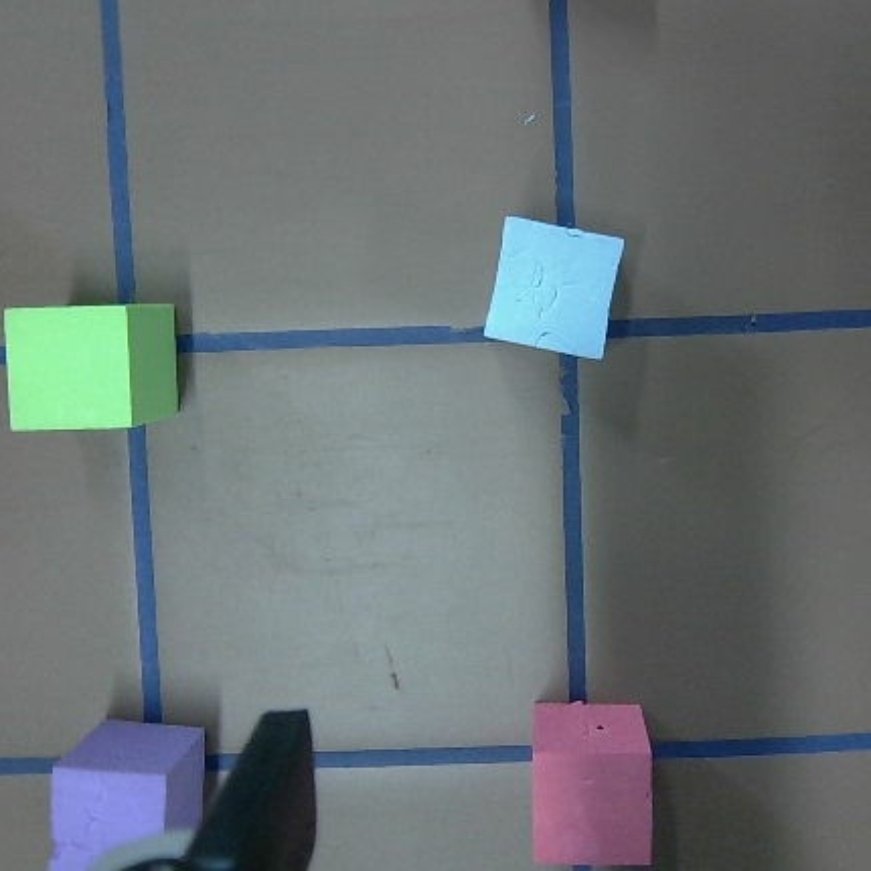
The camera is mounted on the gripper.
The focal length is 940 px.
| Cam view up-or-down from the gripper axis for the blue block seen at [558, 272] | Up. |
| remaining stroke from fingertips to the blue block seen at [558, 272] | 30.6 cm. |
